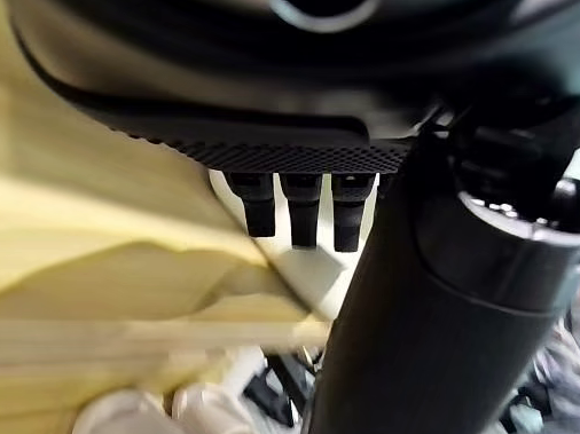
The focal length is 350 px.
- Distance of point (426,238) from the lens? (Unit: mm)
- Close to 54 mm.
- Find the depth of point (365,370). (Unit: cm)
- Looks like 6.9 cm.
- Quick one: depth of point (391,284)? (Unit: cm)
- It's about 6.1 cm away.
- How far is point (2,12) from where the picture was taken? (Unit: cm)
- 23.0 cm from the camera.
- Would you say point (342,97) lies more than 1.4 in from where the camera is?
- Yes
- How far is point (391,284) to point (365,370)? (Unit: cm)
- That's roughly 2.1 cm.
